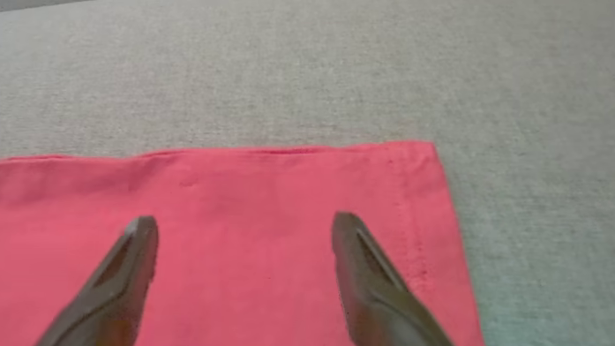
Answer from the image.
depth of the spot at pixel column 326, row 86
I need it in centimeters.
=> 19.9 centimeters
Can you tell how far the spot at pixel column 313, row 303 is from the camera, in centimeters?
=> 12.9 centimeters
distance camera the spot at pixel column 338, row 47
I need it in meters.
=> 0.222 meters
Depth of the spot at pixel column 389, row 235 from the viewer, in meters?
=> 0.146 meters
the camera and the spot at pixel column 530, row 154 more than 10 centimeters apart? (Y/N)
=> Y
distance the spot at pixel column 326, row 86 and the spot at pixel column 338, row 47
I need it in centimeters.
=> 3.4 centimeters
